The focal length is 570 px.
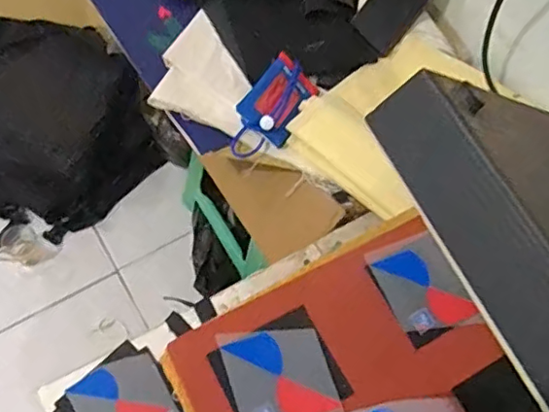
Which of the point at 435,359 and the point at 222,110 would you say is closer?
the point at 435,359

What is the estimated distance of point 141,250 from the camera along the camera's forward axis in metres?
1.312

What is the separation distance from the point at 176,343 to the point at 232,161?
29.8 cm

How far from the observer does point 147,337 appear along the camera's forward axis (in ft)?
2.118

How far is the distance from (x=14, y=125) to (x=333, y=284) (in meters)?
1.107

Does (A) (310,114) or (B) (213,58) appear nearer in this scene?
(A) (310,114)

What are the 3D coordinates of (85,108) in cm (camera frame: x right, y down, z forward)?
(-47.0, -24.2, 140.2)

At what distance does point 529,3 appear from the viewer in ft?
2.395

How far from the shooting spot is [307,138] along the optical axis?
28.71 inches

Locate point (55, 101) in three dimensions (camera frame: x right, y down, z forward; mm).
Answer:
(-540, -258, 1393)

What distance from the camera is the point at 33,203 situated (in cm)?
135.2

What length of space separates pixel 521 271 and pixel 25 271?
1.222 m

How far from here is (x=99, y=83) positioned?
55.54 inches

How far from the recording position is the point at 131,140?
4.534ft

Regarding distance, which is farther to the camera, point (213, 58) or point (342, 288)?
point (213, 58)

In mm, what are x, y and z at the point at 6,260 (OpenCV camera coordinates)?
(-599, 123, 1257)

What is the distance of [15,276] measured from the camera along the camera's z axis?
1.253 m

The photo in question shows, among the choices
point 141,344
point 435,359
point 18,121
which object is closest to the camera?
point 435,359

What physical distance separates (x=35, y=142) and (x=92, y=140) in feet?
0.443

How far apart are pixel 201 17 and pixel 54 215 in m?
0.703

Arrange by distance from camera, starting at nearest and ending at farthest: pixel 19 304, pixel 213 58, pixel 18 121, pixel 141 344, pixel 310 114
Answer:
pixel 141 344
pixel 310 114
pixel 213 58
pixel 19 304
pixel 18 121

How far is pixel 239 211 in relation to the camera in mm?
773
